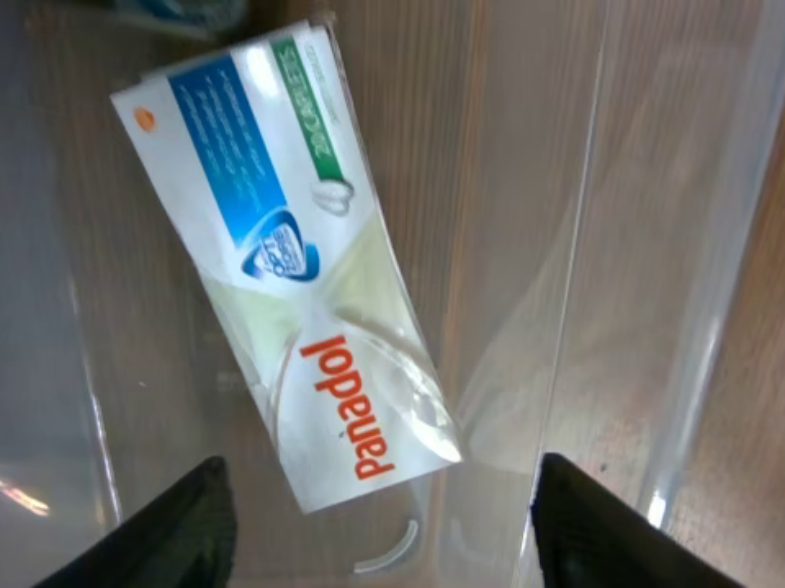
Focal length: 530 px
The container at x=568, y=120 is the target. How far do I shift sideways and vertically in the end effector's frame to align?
To line the gripper up with the container at x=568, y=120 in its own frame, it should move 53 millimetres to the right and 50 millimetres up.
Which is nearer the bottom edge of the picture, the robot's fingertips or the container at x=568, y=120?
The robot's fingertips are closer to the bottom edge than the container at x=568, y=120.
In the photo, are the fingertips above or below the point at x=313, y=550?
In the photo, the fingertips are above the point at x=313, y=550.
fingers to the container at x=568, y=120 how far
The distance from the fingertips to the container is 117 millimetres.
